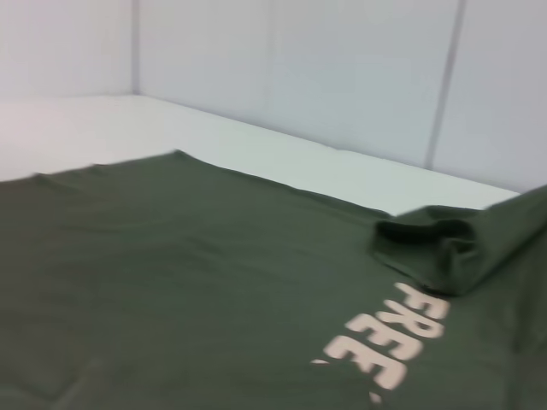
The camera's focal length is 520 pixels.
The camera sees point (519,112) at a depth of 0.870 metres.
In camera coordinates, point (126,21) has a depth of 1.261 metres.
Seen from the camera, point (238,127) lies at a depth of 1.136 metres.
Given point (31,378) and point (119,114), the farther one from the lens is point (119,114).
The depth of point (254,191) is 0.728 metres.
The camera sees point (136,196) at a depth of 0.655 metres.
